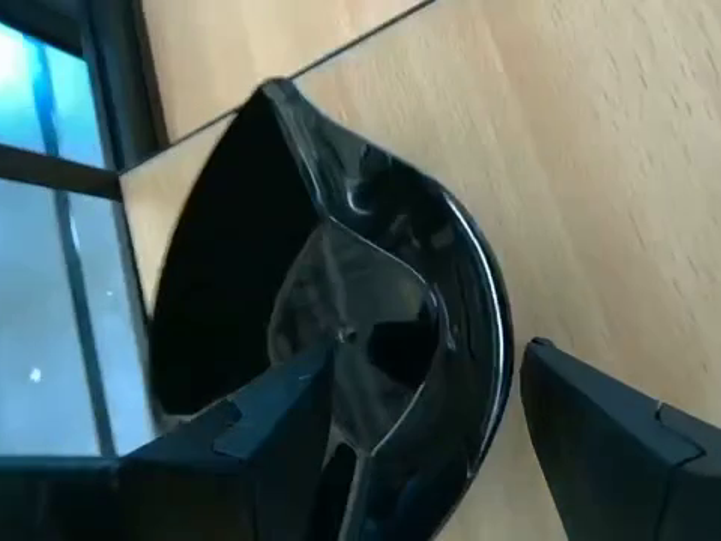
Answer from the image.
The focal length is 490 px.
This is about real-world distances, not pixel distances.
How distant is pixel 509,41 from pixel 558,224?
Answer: 4.9 centimetres.
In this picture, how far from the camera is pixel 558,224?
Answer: 11.2 centimetres.
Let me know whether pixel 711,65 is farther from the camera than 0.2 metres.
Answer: No.
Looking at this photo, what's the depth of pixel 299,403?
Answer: 7.5 centimetres.
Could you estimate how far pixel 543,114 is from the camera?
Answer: 11.5 centimetres.
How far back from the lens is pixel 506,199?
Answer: 11.9 centimetres.
